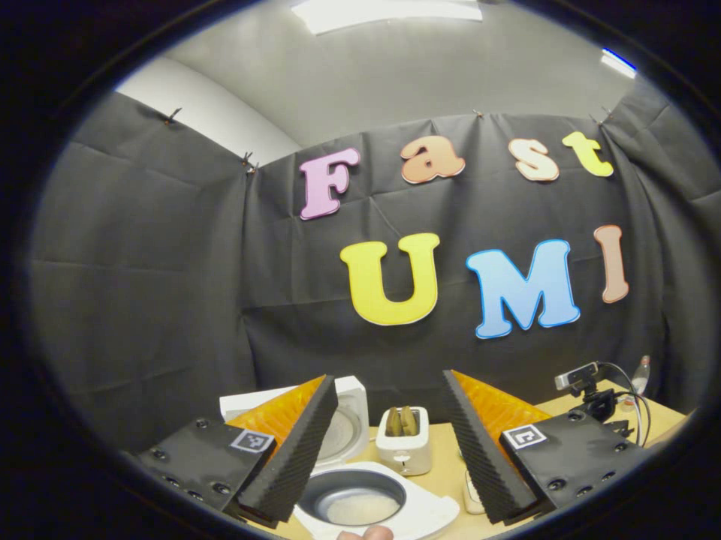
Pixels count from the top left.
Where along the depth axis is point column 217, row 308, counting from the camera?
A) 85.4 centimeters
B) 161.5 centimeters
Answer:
A
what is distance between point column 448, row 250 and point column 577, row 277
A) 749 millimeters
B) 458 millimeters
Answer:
B
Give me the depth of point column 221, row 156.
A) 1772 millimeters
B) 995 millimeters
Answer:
B
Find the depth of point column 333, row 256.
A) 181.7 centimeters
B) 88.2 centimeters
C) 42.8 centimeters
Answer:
B
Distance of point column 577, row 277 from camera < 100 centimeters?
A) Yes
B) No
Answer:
A
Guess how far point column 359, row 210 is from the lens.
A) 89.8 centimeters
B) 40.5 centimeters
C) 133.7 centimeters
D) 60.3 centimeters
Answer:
A
